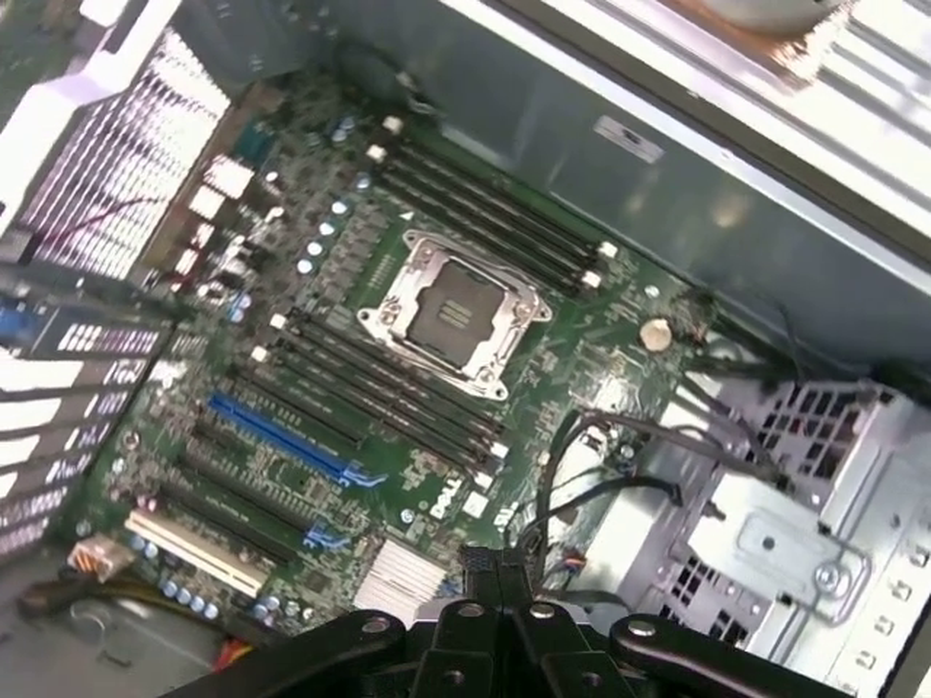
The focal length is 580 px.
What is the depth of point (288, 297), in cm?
34.7
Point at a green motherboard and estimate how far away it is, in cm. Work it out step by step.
Position in the image: (309, 464)
Edges: (273, 627), (510, 179)
Span in the image = sqrt((510 - 273)^2 + (627 - 179)^2) = 507 px
Physical span ≈ 30.9 cm
Distance = focal length * physical span / span in the image = 580 * 30.9 / 507 = 35.3 cm
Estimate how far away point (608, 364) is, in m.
0.36
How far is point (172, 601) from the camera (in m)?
0.34
